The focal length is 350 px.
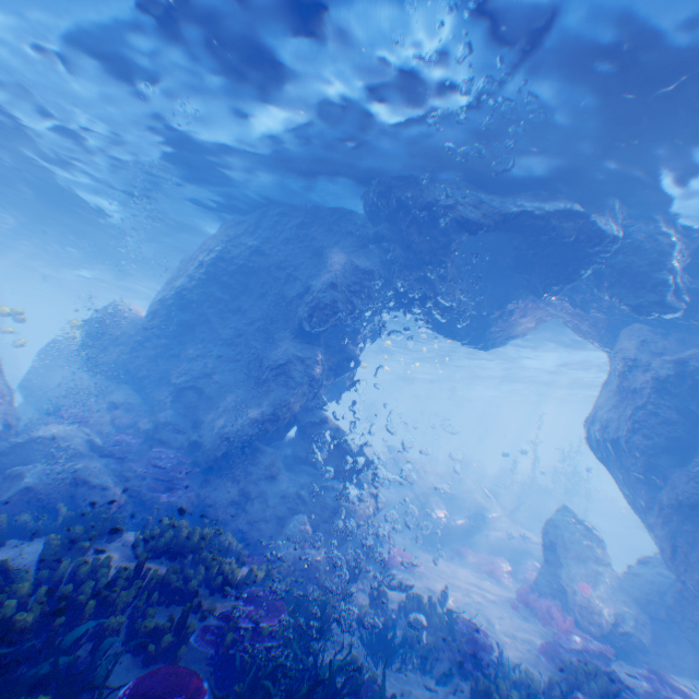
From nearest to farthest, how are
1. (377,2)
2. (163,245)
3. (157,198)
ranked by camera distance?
(377,2) → (157,198) → (163,245)

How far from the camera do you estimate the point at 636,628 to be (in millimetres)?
10344

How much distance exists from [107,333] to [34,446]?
6566mm

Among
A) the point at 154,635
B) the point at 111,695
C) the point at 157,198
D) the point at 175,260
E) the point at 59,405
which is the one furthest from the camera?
the point at 175,260

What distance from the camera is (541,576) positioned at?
13578 mm

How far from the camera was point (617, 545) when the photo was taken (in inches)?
1015

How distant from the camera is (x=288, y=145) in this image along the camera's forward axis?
10.3 meters

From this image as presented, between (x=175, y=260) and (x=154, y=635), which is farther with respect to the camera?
(x=175, y=260)

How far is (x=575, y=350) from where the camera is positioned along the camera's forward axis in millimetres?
24203

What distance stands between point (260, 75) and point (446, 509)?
2384cm

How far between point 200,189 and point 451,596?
17.6 m

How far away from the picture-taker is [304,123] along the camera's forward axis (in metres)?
9.39

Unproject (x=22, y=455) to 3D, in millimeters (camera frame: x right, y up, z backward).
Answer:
(-9535, -3104, -10188)

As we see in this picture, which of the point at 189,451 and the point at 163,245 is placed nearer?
the point at 189,451

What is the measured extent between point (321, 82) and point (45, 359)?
64.9ft

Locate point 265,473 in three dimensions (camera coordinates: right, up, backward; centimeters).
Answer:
(-292, -433, -1220)

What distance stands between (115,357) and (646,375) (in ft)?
65.7

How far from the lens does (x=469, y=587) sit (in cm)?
1370

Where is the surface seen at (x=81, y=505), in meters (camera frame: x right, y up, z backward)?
(-6.76, -3.92, -8.81)

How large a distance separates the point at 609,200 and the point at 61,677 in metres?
14.4

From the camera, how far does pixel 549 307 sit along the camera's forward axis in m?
13.5

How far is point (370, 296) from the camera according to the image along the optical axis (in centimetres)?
1258
